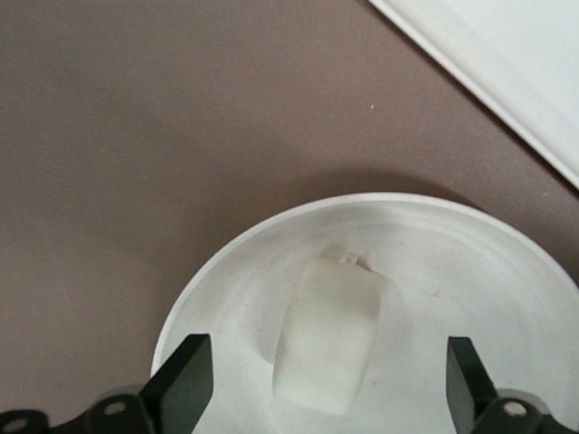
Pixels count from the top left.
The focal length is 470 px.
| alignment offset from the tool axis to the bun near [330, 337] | right: 0.000 m, then up: 0.009 m |
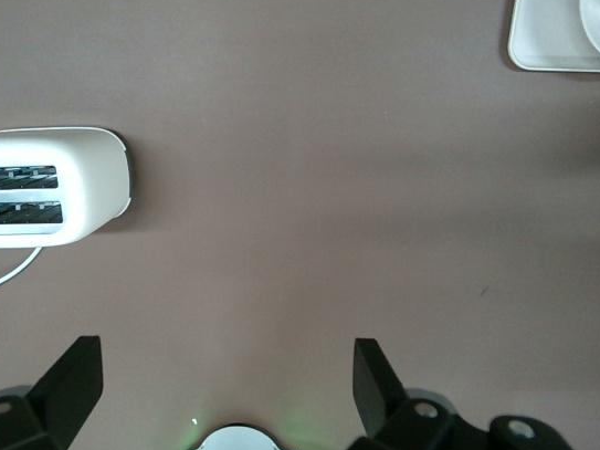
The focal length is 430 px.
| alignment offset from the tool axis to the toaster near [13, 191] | left: 0.275 m, then up: 0.044 m |
